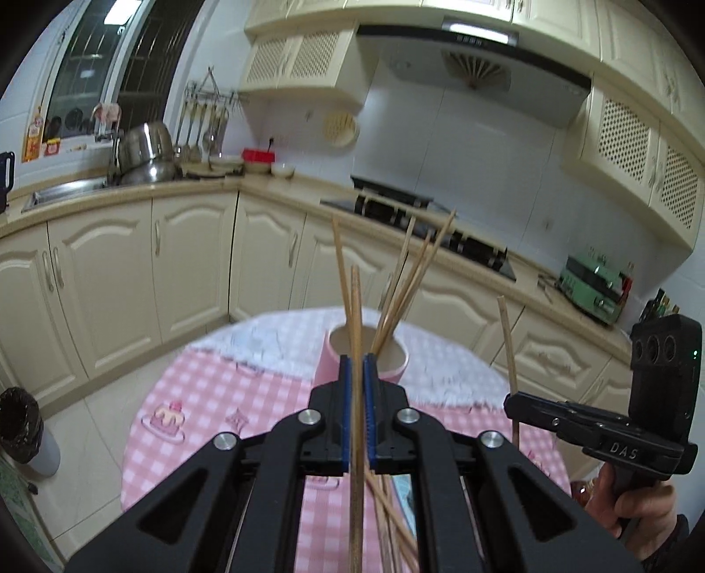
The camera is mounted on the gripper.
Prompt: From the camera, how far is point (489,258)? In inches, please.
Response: 37.3 inches.

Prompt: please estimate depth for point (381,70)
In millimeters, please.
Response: 1174 millimeters.

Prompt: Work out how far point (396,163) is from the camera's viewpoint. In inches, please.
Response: 52.0 inches.

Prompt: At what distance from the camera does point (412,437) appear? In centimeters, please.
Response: 7.1 centimeters.

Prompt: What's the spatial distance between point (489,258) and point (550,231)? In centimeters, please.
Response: 47.1 centimeters.

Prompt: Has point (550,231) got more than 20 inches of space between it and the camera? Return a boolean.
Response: True

